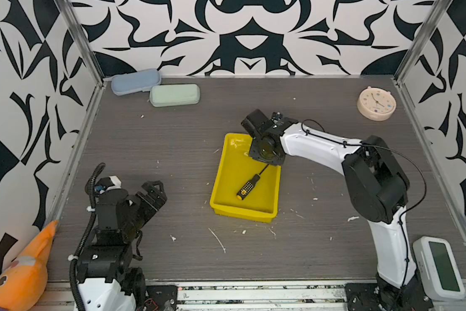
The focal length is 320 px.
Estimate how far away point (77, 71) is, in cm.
113.8
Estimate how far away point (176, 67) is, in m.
1.245
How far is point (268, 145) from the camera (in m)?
0.727
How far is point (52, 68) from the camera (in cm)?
100.1
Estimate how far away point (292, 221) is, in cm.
88.6
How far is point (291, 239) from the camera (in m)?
0.855
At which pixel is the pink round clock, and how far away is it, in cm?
(374, 104), 112.1 cm
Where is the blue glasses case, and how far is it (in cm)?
(129, 82), 119.0 cm
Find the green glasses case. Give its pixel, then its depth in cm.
(166, 94), 114.3 cm
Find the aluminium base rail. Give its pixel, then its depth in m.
(198, 301), 0.765 m
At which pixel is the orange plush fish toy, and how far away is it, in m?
(16, 289), 0.696 m
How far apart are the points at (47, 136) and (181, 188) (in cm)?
43.5
